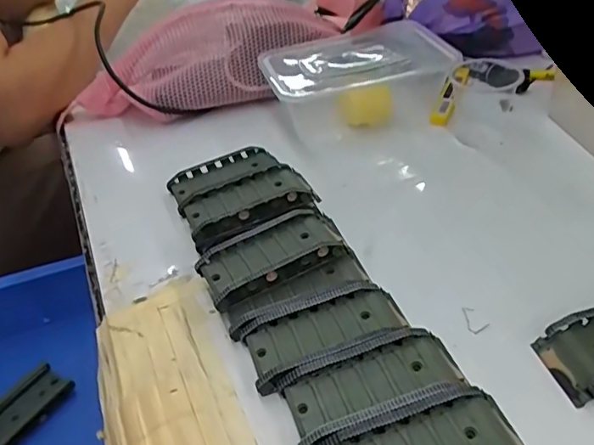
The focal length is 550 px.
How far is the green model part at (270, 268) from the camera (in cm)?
37.2
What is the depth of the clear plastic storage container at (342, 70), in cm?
52.5
